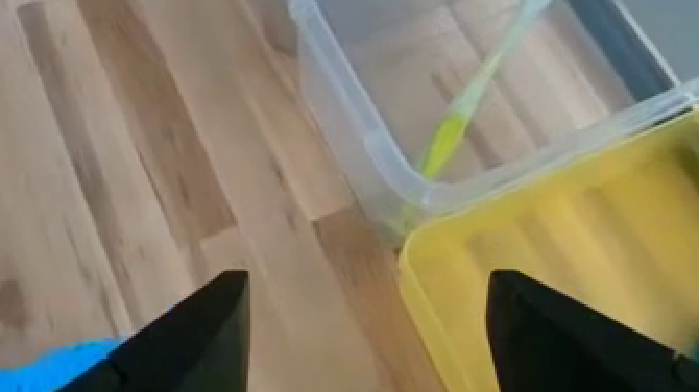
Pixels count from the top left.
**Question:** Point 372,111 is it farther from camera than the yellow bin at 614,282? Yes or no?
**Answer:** no

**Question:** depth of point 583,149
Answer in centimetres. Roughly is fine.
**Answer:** 34 cm

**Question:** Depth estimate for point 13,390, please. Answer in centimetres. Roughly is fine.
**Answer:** 39 cm

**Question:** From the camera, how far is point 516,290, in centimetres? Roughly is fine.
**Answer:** 10 cm

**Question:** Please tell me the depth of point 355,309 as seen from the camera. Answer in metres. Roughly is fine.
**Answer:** 0.45 m

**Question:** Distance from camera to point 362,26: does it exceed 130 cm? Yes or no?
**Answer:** no

